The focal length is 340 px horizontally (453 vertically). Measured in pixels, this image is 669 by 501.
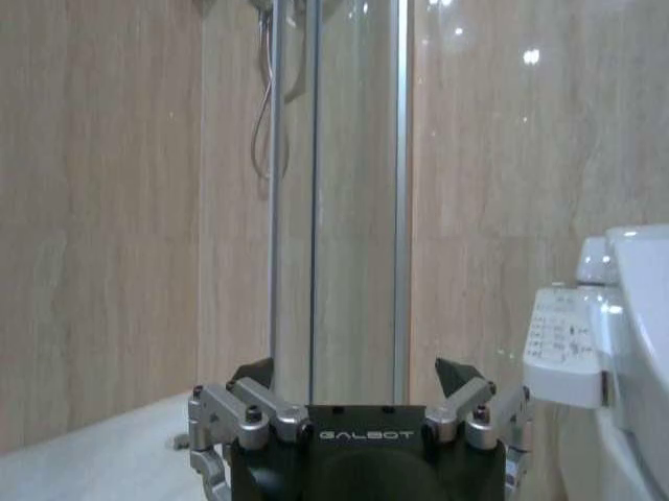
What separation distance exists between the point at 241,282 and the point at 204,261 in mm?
196

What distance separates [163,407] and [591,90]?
4.473 ft

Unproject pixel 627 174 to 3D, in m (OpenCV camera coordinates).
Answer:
(0.567, -0.125, 0.661)

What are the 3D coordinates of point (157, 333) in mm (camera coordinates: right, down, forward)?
(-613, 189, 1150)

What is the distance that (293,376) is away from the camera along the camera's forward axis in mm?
565

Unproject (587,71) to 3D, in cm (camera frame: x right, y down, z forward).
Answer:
(51.4, -29.1, 69.4)

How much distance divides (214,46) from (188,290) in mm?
690

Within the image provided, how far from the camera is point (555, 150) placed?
722mm

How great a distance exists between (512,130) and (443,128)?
15.5 centimetres

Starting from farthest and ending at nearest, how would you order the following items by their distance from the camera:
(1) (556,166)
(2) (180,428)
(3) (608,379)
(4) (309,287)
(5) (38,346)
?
(2) (180,428)
(5) (38,346)
(1) (556,166)
(4) (309,287)
(3) (608,379)

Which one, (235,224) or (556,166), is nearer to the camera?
(556,166)

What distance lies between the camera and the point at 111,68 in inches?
40.39

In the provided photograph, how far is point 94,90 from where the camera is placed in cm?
98.9

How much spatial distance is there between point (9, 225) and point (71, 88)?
32.2 cm

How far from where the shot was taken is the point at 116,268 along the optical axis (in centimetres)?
103.9

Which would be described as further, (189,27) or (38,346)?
(189,27)

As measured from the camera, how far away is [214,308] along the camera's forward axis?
121.6cm

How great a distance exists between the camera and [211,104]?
1.257 meters

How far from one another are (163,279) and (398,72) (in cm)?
90.9

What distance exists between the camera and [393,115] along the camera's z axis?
2.880ft

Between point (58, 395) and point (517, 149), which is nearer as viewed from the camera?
point (517, 149)

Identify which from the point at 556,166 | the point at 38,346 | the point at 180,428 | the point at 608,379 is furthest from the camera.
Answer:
the point at 180,428

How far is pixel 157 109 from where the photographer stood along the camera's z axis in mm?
1144
